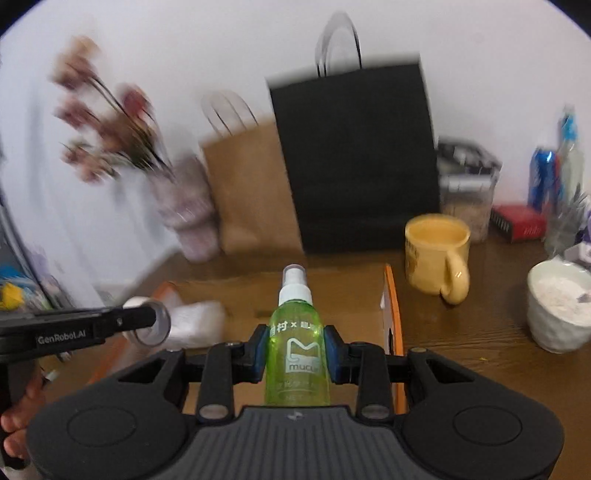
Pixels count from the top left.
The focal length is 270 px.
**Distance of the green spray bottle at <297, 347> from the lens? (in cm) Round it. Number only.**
12

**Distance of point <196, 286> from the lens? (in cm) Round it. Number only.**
40

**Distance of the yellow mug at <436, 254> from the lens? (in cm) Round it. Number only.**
32

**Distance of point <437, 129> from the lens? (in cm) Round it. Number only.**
43

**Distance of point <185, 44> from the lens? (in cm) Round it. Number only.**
43

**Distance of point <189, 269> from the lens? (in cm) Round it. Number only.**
60

